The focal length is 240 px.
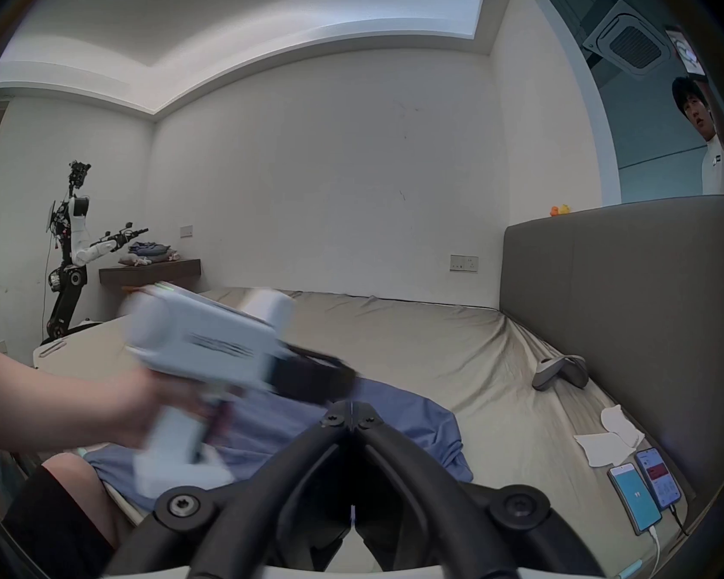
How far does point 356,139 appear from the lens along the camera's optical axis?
1387mm

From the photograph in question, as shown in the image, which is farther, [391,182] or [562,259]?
[391,182]

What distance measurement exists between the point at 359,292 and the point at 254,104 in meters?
1.703

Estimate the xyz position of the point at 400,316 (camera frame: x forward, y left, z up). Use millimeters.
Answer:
(1132, -181, -126)

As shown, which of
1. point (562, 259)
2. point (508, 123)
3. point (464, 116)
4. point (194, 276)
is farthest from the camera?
point (194, 276)

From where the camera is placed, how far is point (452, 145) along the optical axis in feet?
4.217

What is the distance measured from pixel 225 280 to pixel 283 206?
75.5 cm

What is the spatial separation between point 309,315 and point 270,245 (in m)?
0.767

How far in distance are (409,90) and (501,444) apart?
185.1 centimetres

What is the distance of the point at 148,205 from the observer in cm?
178.2

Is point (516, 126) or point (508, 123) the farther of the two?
point (508, 123)

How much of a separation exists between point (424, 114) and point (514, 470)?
1.737 metres

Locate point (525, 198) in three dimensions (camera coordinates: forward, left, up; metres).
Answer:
(1.074, -0.881, 0.495)

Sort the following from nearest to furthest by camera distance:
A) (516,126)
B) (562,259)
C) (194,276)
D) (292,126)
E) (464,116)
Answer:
(562,259), (516,126), (464,116), (292,126), (194,276)

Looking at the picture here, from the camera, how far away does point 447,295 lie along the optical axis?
1442 millimetres

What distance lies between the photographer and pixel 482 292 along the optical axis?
1.392 meters

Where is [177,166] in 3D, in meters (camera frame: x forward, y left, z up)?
(1.655, 1.695, 1.175)

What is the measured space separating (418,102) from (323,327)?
1.499m

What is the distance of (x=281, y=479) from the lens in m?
0.052

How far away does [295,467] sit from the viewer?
0.058m

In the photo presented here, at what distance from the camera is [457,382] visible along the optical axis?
55.5 centimetres

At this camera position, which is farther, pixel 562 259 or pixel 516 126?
pixel 516 126

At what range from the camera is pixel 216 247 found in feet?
5.583
